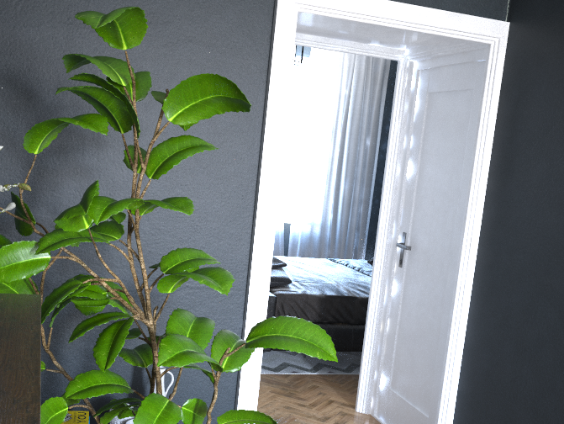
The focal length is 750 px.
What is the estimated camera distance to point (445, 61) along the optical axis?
411cm

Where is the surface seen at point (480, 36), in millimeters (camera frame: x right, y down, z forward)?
(925, -814, 3533)

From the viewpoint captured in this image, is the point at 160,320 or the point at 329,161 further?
the point at 329,161

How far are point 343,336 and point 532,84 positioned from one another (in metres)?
2.63

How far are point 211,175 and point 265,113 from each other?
358mm

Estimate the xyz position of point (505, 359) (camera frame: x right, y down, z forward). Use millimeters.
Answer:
(1015, 670, 3347)

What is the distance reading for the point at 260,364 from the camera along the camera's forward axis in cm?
339

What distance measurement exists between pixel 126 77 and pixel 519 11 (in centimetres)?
209

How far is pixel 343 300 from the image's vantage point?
552 centimetres

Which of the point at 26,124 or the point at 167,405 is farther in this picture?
the point at 26,124

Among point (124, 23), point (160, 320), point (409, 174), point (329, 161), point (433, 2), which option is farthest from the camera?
point (329, 161)

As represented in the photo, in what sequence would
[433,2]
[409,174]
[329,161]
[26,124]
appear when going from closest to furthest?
[26,124]
[433,2]
[409,174]
[329,161]

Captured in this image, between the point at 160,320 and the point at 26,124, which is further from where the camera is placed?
the point at 160,320

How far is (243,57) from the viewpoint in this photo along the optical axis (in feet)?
10.6

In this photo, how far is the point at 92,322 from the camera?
207 cm

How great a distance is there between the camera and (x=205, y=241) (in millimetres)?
3263

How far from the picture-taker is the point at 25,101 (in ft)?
9.79

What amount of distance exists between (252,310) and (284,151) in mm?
4892

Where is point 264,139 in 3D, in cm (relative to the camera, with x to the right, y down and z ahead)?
(-8, -31, 326)

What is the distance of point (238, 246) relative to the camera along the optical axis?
3311mm

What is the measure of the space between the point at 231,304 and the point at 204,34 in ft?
3.84

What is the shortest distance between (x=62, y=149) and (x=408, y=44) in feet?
6.84

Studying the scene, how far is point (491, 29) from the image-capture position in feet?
11.6
